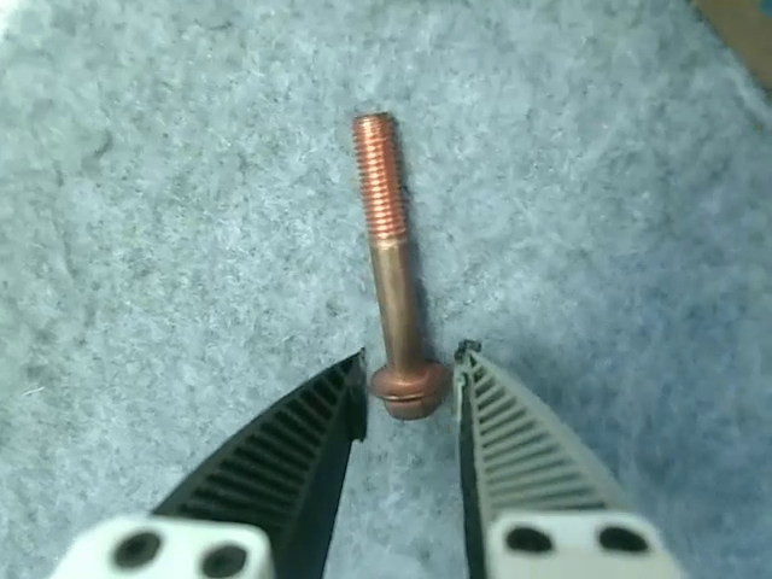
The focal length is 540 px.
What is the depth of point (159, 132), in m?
0.132
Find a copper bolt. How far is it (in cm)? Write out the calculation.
Location: (393, 264)
Edge pixels: (390, 115), (413, 418)
Size in pixels = √((413 - 390)² + (418 - 115)²) = 304 px
True size ≈ 7.4 cm
Depth = focal length · true size / size in pixels = 540 · 7.4 / 304 = 13.1 cm
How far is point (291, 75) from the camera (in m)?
0.125
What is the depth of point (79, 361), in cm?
15.8
